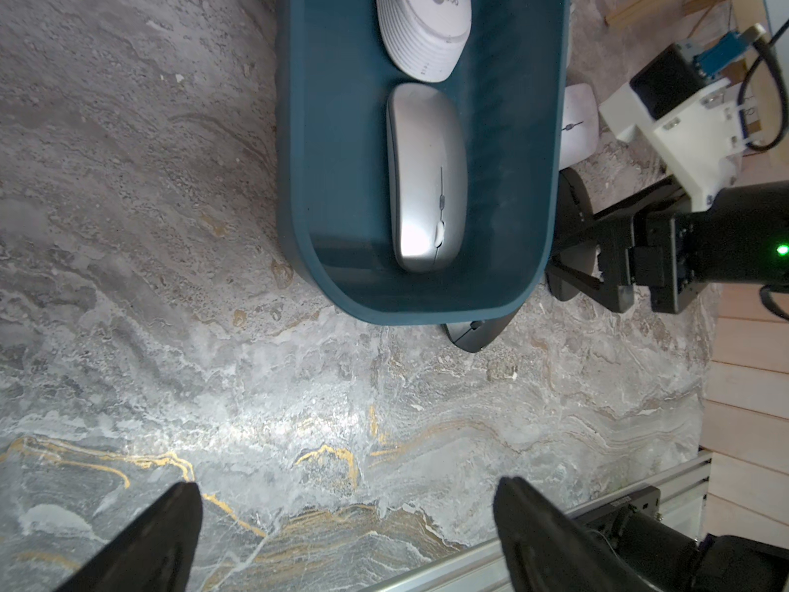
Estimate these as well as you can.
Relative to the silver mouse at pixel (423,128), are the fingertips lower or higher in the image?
lower
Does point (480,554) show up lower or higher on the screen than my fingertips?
lower
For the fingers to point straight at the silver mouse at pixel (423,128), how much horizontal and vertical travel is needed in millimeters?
right: 45, up: 86
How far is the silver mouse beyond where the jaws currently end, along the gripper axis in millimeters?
156
